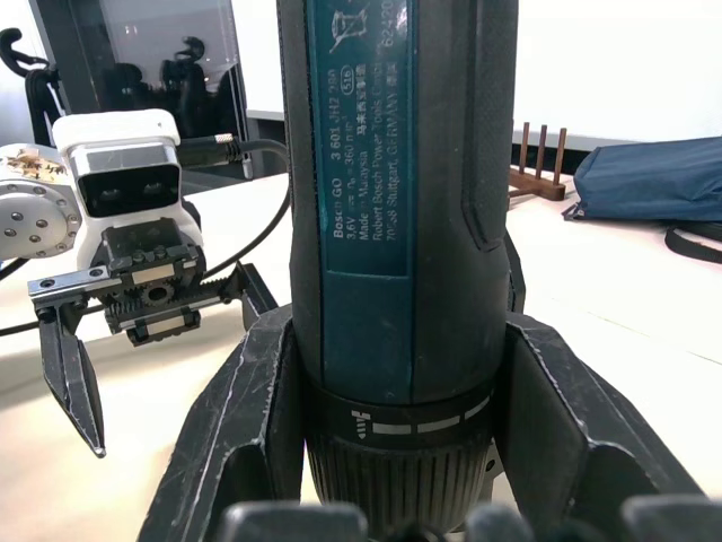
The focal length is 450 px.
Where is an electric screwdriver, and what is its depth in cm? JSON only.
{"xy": [399, 85], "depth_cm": 5.9}
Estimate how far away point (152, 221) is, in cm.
22.6
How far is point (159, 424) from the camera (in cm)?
26.2
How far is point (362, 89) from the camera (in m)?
0.06
